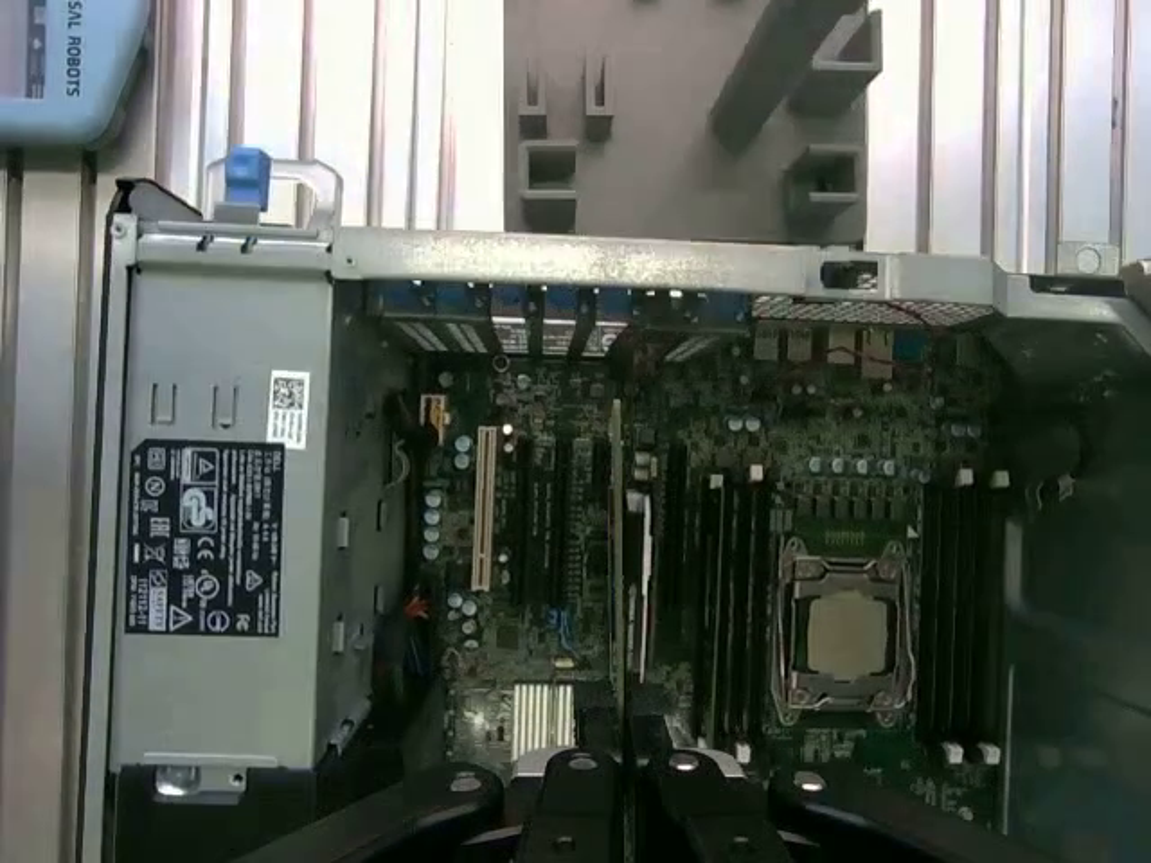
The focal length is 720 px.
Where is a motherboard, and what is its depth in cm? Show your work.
Location: (785, 588)
Edge pixels: (414, 556), (993, 576)
Size in pixels = sqrt((993 - 414)^2 + (576 - 556)^2) = 579 px
True size ≈ 31.8 cm
Distance from the camera = focal length * true size / size in pixels = 720 * 31.8 / 579 = 39.5 cm
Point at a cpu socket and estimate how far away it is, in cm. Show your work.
Location: (846, 657)
Edge pixels: (842, 710), (845, 557)
Size in pixels = sqrt((845 - 842)^2 + (710 - 557)^2) = 153 px
True size ≈ 8.3 cm
Distance from the camera = focal length * true size / size in pixels = 720 * 8.3 / 153 = 39.1 cm
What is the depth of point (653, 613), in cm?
38.4
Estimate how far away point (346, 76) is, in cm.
40.2
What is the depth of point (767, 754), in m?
0.387
